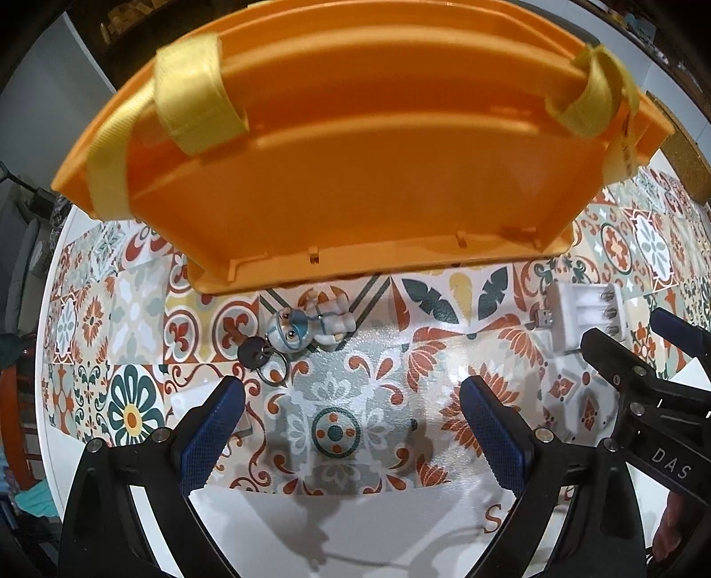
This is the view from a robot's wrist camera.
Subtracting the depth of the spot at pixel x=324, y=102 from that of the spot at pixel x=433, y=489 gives 3 inches.
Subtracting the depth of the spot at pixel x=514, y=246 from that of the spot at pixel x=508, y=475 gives -4 inches.
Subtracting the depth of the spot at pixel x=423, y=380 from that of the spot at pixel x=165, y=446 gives -4 inches.
